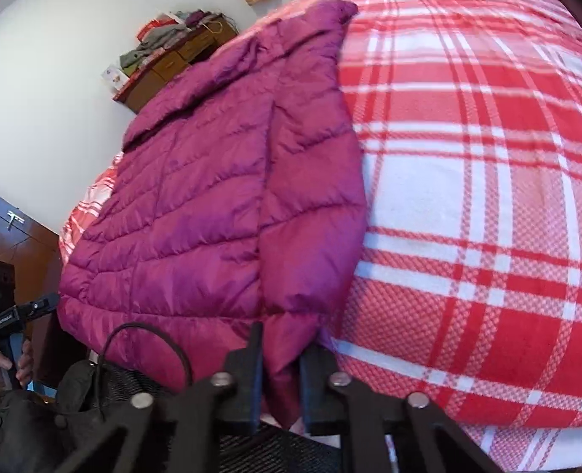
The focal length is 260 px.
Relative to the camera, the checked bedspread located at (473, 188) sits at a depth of 90 mm.
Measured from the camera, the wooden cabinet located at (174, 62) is 1435 mm away.
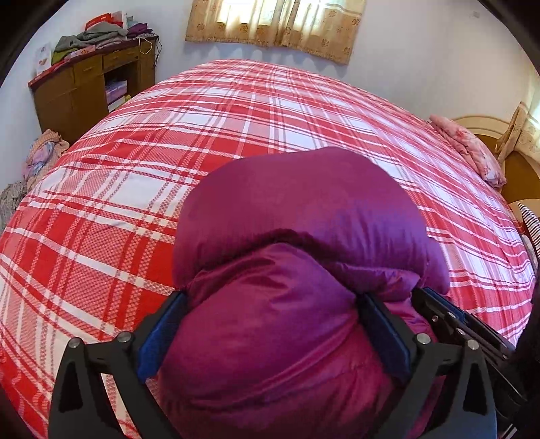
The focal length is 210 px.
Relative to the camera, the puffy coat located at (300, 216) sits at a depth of 89 mm.
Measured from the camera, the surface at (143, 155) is 196 mm away.
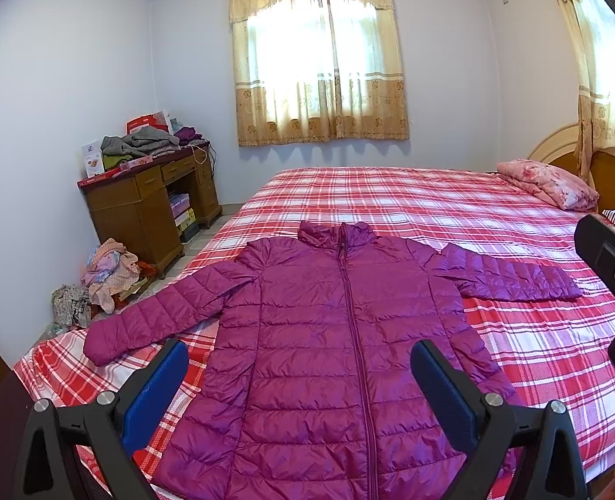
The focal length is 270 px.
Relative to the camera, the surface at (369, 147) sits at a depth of 2186 mm.
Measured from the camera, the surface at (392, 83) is 1841 mm away.
